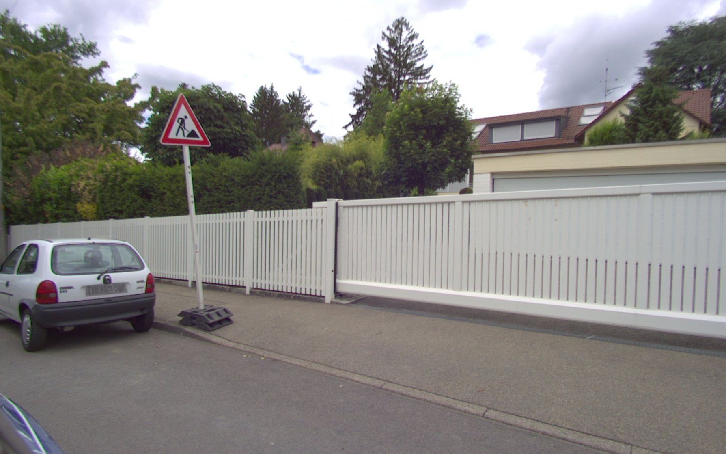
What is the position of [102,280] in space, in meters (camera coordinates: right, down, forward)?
(-3.53, 0.71, 5.37)

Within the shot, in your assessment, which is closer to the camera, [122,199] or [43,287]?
[43,287]

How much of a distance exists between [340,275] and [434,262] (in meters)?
1.78

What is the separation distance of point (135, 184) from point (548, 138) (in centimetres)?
3045

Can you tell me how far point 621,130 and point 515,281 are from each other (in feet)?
47.6

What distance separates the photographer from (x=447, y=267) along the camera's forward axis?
5828 millimetres

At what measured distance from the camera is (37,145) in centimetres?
1953

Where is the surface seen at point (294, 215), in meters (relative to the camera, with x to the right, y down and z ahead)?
(-1.26, -0.20, 7.34)

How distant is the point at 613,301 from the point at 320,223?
14.3 ft

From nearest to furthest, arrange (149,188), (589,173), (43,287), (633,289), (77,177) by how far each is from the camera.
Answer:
(633,289), (43,287), (589,173), (149,188), (77,177)

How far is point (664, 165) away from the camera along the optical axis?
949 centimetres

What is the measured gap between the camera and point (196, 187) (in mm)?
10634

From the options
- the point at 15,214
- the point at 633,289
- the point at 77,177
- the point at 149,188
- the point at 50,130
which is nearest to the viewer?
the point at 633,289

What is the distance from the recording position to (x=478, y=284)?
5.61 metres

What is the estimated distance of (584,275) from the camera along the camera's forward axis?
4.88 metres

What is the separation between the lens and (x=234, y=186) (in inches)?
364

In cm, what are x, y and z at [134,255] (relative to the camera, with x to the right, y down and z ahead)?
(-347, 42, 604)

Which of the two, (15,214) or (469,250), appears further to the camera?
(15,214)

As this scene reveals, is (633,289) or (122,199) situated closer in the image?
(633,289)

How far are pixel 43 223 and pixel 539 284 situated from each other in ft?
60.4

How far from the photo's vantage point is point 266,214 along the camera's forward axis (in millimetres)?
7803

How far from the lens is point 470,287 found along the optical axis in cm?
563

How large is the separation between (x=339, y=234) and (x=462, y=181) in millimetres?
10255
